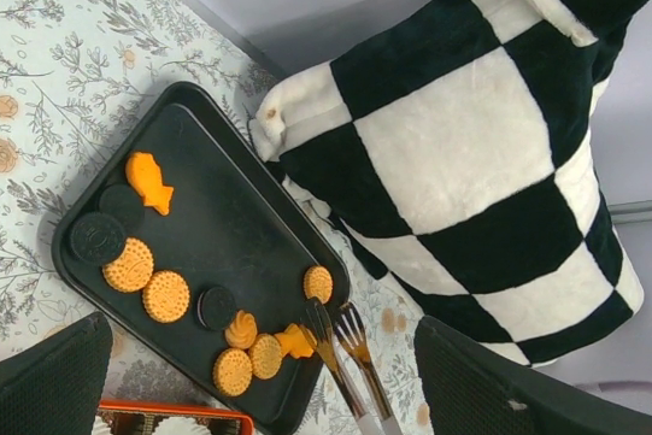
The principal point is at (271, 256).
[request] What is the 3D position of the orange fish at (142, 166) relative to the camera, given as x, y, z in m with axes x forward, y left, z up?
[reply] (0.467, 0.116, 0.081)
